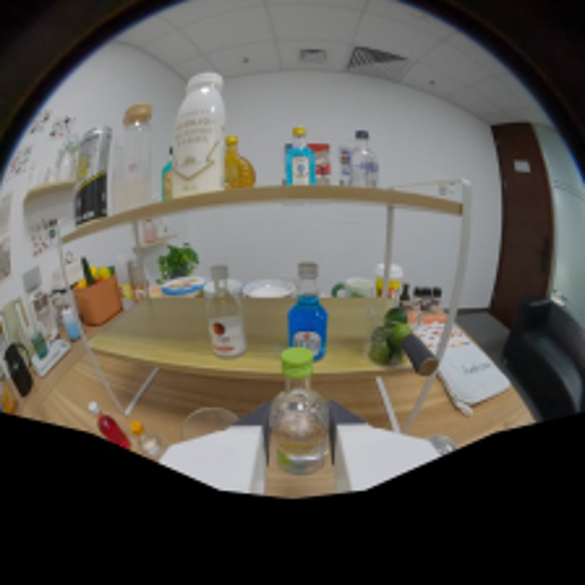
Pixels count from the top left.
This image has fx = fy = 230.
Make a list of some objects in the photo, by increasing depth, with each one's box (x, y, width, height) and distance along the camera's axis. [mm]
white bottle: [172, 73, 53, 125], 147 mm
glass jar with cork lid: [115, 104, 36, 110], 158 mm
small bottle with orange cap: [131, 420, 31, 40], 192 mm
green lime: [389, 324, 24, 26], 198 mm
green lime: [371, 326, 21, 16], 213 mm
blue liquid bottle: [287, 261, 42, 99], 213 mm
green lime: [368, 342, 24, 24], 213 mm
green lime: [384, 308, 23, 18], 214 mm
clear glass liquor bottle: [206, 266, 39, 92], 217 mm
white bottle: [350, 131, 29, 57], 245 mm
blue liquid bottle: [285, 128, 31, 57], 250 mm
yellow liquid bottle: [225, 136, 31, 52], 266 mm
wooden two-tier shelf: [60, 180, 410, 235], 285 mm

